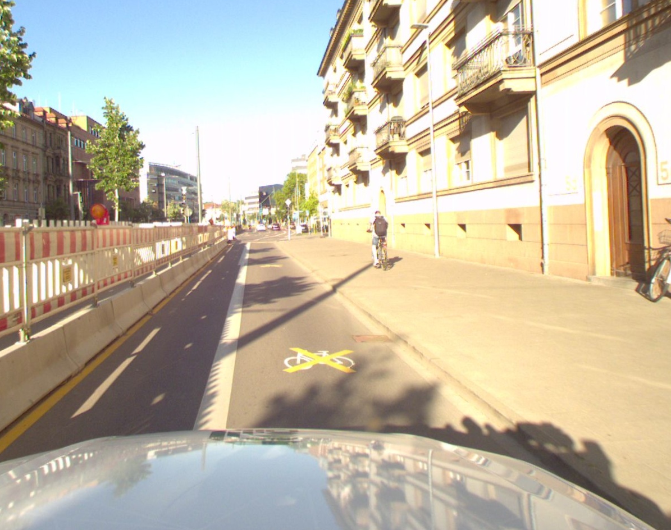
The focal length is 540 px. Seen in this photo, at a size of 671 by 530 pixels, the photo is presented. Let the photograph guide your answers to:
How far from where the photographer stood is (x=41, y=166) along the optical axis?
67.5 metres

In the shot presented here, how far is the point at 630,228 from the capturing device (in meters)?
11.1

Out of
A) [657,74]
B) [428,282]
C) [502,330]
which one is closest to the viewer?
[502,330]

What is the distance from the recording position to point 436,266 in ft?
53.5

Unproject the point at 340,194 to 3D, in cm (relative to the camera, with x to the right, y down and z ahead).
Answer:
(12, -570, 4468)

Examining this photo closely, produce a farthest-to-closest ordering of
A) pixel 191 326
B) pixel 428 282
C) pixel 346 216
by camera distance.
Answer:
pixel 346 216 → pixel 428 282 → pixel 191 326

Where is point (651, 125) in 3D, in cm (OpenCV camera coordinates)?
(508, -232, 983)

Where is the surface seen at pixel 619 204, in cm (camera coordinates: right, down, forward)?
(524, -118, 1132)

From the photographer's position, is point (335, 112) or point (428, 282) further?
point (335, 112)

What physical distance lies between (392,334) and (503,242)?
28.5 feet

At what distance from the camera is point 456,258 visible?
735 inches

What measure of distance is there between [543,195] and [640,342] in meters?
7.17

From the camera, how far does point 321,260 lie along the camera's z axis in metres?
21.2

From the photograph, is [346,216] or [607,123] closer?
[607,123]

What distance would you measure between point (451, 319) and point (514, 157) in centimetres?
808

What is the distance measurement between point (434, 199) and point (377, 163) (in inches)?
412

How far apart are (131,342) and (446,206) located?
14.5m

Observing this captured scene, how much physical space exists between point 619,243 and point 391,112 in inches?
651

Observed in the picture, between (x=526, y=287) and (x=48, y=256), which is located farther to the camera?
(x=526, y=287)

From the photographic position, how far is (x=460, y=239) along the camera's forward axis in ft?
61.1

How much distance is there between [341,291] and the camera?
1183cm

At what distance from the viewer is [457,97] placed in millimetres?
15642

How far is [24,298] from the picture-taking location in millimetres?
4628
